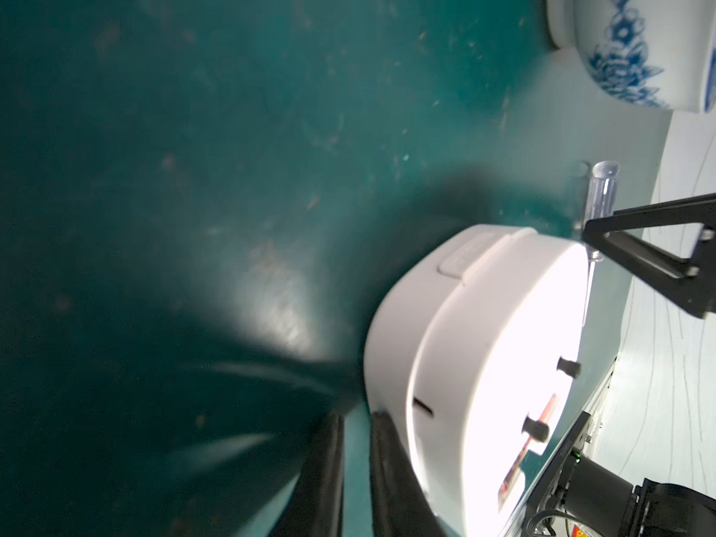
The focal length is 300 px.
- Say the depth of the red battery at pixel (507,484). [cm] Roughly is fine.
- Around 11 cm.
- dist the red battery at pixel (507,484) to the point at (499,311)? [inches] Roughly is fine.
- Around 3 in.
